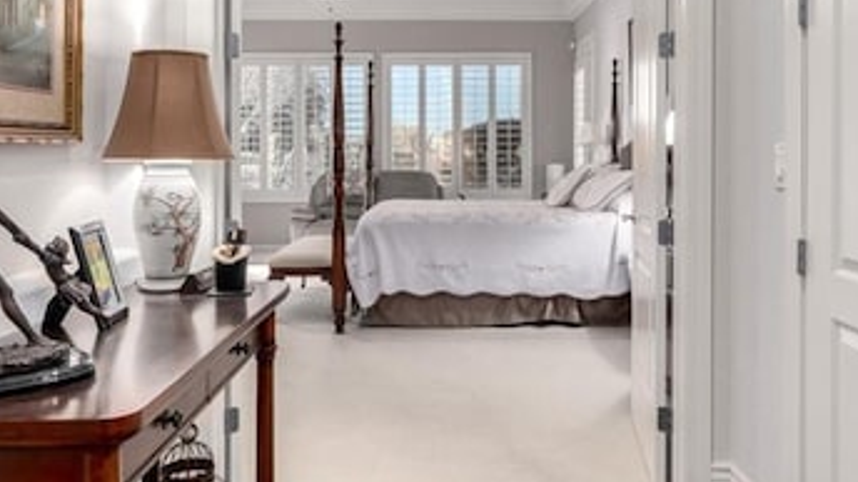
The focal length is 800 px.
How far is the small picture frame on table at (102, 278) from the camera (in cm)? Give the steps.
Endpoints: (84, 223), (112, 323)
Actual size ≈ 23.0 cm
Size in the image = √((112 - 84)² + (323 - 223)²) = 104 px
Distance = focal length · actual size / size in the image = 800 · 23.0 / 104 = 176.9 cm
